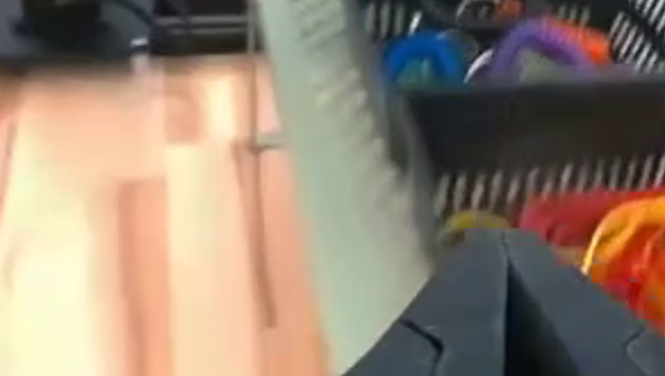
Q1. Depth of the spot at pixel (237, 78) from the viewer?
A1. 56.9 cm

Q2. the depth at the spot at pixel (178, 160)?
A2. 50.1 cm

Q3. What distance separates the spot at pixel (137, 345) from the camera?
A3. 40.3 cm

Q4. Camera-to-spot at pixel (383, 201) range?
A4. 27.1 cm

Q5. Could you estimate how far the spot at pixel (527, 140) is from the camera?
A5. 25.4 cm

